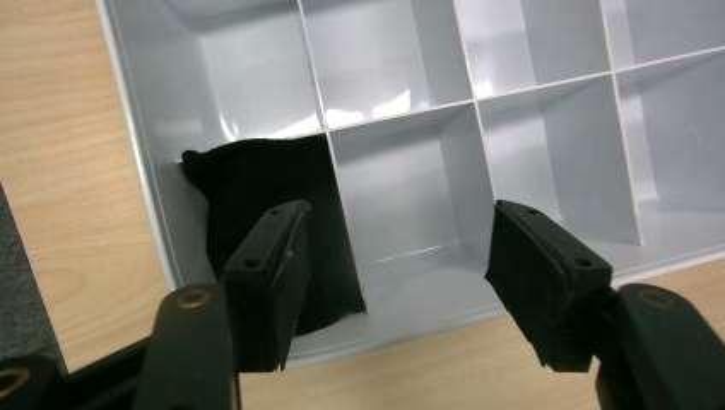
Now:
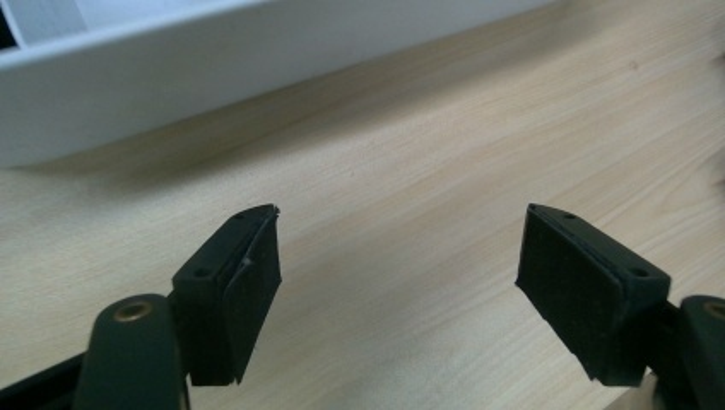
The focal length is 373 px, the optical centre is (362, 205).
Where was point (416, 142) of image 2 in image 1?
hidden
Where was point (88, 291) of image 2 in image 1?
[312, 370]
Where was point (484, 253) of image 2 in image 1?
[582, 387]
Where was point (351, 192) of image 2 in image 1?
[492, 328]
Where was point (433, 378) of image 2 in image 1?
out of view
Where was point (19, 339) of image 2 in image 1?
[272, 392]
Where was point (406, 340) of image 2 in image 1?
out of view
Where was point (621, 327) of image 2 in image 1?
on the gripper
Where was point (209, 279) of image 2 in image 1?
on the gripper
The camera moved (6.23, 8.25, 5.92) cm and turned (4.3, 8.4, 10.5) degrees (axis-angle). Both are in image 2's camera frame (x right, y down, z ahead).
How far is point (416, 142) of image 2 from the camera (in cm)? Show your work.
Same point in image 1: hidden, so can't triangulate
Estimated depth ≈ 17.1 cm
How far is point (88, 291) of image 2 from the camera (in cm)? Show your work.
Same point in image 1: (312, 370)
Lens distortion: small
With the camera's turn undone = (312, 370) rotated by (-4.3, -8.4, -10.5) degrees = (288, 421)
Parallax in x = 288 - 88 = 200 px
Pixels from centre = 288 - 362 = -74 px
Depth = (focal length × move right - pixels from centre × move ahead) / parallax = (373 × 6.23 - (-74) × 5.92) / 200 = (2323.79 - (-438.08)) / 200 = 2761.87 / 200 = 13.8 cm
